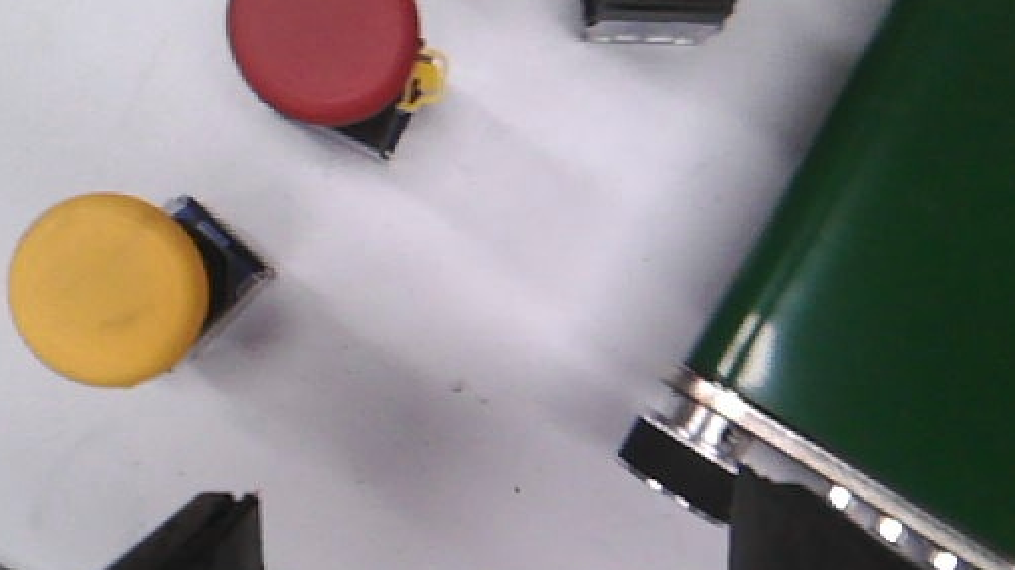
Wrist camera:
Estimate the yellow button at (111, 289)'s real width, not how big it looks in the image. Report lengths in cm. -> 3.8 cm
